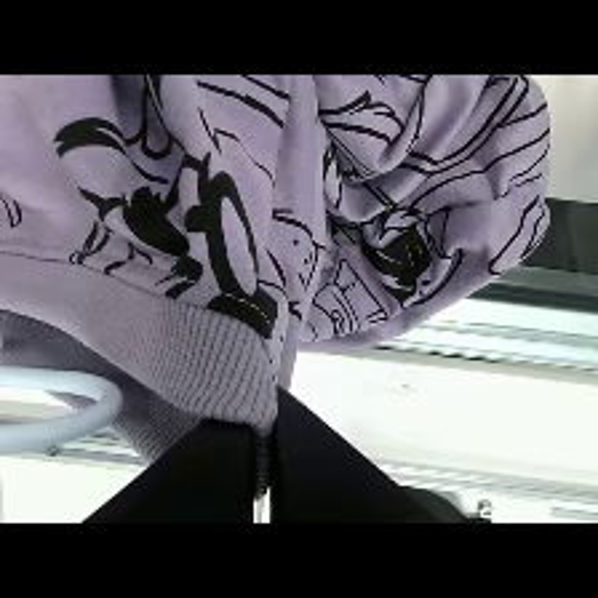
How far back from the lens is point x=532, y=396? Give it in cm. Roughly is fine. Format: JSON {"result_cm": 47}
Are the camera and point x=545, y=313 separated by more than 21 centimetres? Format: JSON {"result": true}
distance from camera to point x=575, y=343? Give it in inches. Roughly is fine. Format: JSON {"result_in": 18}
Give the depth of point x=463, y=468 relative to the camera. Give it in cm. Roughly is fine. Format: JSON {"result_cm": 51}
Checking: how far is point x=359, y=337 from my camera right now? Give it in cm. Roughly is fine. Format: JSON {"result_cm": 37}
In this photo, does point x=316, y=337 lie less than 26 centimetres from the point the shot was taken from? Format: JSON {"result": false}
